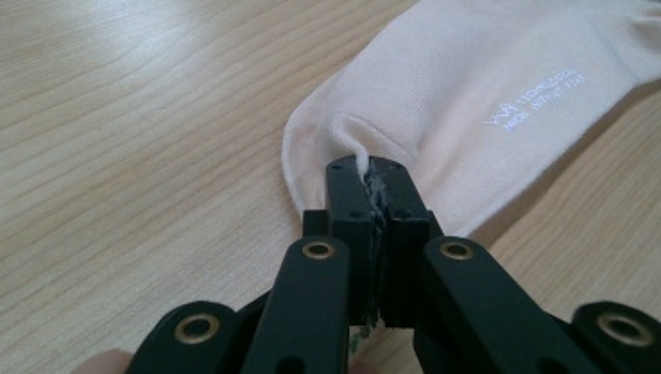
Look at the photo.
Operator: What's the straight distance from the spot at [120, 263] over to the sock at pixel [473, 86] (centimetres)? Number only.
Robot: 12.7
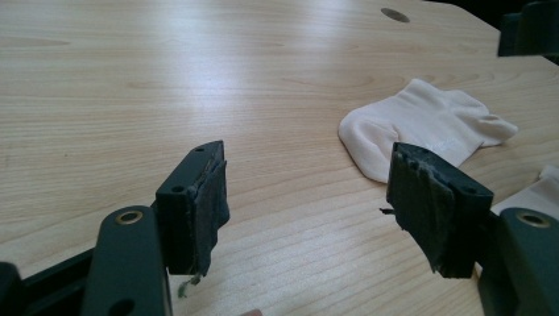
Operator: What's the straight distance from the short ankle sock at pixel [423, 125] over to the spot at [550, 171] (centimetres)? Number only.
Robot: 10.7
